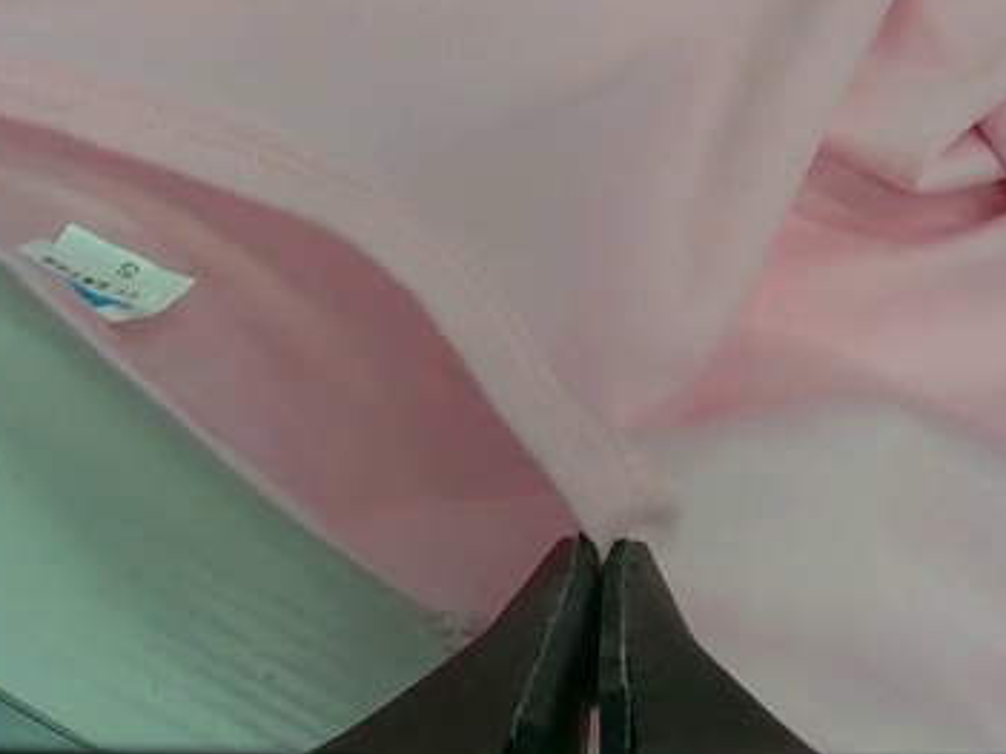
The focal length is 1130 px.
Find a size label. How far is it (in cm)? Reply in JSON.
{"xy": [121, 285], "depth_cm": 21.6}
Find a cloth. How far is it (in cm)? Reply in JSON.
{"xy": [924, 184], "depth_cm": 23.7}
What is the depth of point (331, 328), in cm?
22.6
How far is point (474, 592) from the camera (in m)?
0.23
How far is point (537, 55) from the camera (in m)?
0.22
